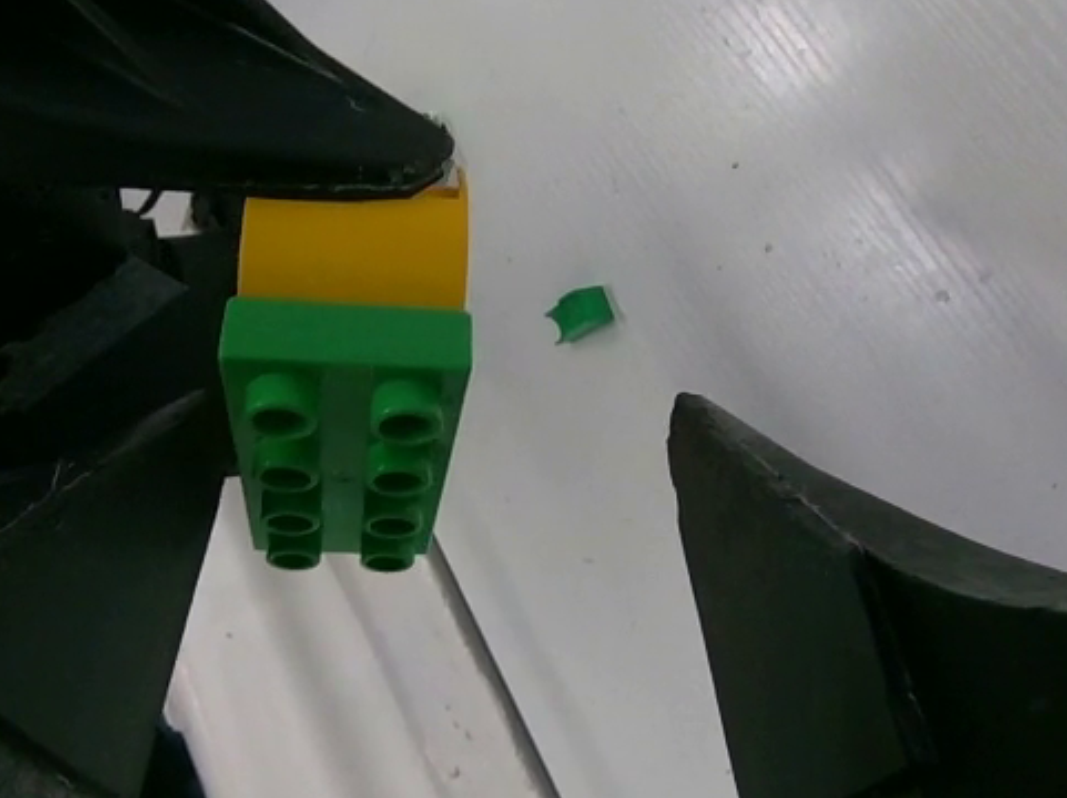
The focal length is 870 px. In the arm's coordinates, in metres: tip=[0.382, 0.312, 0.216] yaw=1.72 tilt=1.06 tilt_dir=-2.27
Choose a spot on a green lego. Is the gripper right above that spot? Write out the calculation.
Green lego: at (342, 393)
Going straight down, the gripper lands at: (445, 409)
Offset right in the picture ≈ 0.018 m (measured in the arm's xy plane; from this camera angle, the point appears left of the landing spot)
Offset up in the picture ≈ 0.012 m
Picture right, in the arm's axes = (cos(yaw), sin(yaw)) = (cos(1.72), sin(1.72)) = (-0.149, 0.989)
Picture up, in the arm's axes = (-sin(yaw), cos(yaw)) = (-0.989, -0.149)
Move = offset right × picture right + offset up × picture up = 0.018 × (-0.149, 0.989) + 0.012 × (-0.989, -0.149) = (-0.015, 0.016) m
Target = tip + move = (0.382, 0.312) + (-0.015, 0.016) = (0.367, 0.328) m
Length of the move = √((-0.015)² + 0.016²) = 0.022 m
Lined up (within 0.02 m)? 0.022 ≥ 0.02, so no
